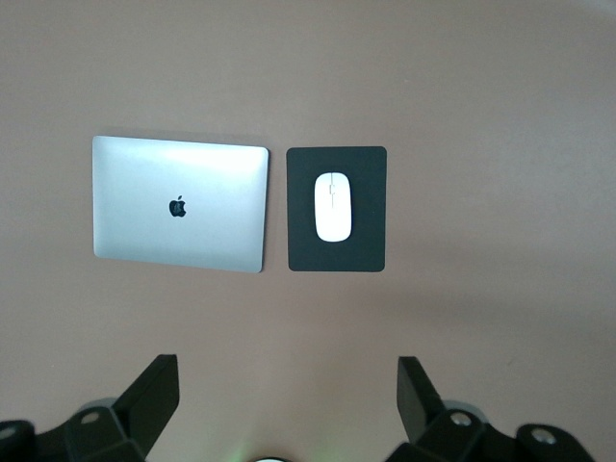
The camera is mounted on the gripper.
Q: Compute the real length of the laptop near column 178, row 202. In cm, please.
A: 30.5 centimetres
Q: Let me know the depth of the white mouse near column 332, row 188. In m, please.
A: 0.601 metres
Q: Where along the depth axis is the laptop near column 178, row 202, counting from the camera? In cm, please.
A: 63.4 centimetres
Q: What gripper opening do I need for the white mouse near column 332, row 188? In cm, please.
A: 5.7 centimetres
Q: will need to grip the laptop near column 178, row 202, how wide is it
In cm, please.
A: 21.1 centimetres
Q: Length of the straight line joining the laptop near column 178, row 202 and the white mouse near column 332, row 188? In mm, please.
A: 263 millimetres
